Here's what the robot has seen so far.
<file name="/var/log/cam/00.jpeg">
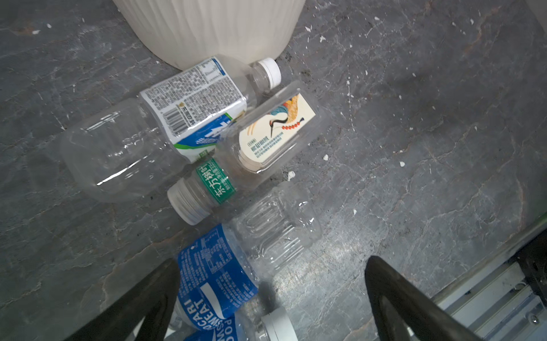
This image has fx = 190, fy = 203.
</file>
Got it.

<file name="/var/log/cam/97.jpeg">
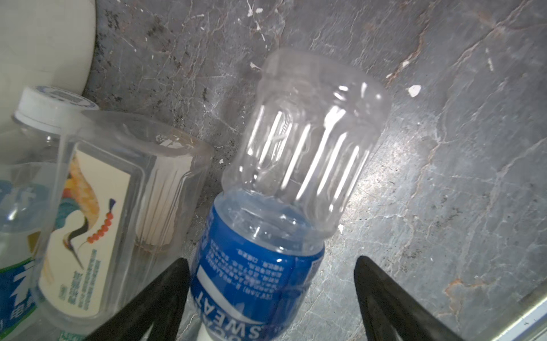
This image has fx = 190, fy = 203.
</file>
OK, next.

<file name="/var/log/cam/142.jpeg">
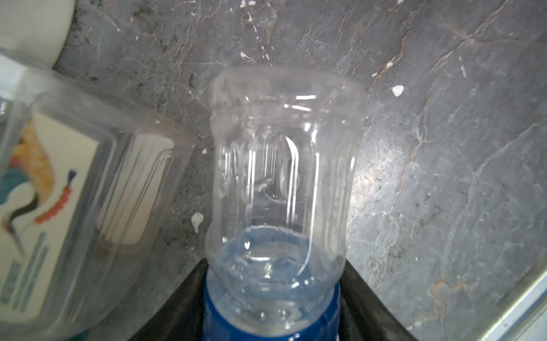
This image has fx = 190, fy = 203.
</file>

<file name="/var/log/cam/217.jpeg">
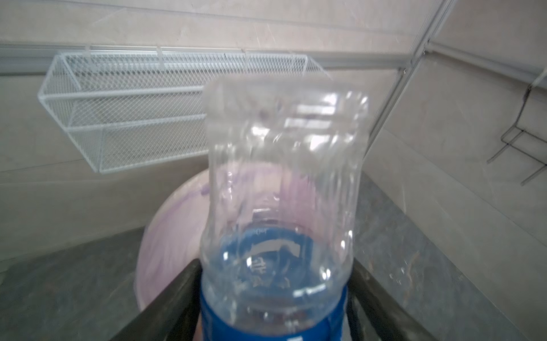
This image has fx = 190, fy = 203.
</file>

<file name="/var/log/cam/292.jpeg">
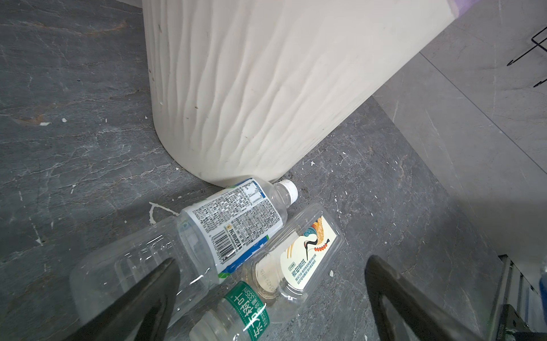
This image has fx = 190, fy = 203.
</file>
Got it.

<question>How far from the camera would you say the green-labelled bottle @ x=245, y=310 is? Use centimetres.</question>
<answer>14.6 cm</answer>
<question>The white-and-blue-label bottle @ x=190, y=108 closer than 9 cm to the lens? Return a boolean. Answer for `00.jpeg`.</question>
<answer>false</answer>
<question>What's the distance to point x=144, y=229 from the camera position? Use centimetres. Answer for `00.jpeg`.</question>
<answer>19.3 cm</answer>
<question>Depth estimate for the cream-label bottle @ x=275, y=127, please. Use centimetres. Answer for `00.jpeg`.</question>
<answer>17.5 cm</answer>
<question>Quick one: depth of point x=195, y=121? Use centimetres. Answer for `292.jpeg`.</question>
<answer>16.7 cm</answer>
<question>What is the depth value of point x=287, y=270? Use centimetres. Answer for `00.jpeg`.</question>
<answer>21.0 cm</answer>
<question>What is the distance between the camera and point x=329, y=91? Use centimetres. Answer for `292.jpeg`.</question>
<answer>13.3 cm</answer>
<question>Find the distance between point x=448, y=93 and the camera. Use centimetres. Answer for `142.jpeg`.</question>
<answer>12.9 cm</answer>
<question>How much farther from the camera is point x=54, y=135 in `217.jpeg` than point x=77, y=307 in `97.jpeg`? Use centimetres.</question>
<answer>25.7 cm</answer>
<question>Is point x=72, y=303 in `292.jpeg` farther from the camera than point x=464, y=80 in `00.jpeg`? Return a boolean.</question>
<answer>false</answer>
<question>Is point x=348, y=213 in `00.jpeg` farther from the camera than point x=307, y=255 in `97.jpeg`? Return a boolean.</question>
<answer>true</answer>
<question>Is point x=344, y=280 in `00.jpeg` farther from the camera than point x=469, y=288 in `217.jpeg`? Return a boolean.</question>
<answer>false</answer>
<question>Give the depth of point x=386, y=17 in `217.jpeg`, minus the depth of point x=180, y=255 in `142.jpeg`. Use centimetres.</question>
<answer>35.2 cm</answer>
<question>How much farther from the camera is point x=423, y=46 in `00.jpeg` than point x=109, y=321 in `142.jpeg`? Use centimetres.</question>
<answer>18.3 cm</answer>
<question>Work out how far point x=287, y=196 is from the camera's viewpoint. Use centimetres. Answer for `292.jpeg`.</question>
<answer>22.7 cm</answer>
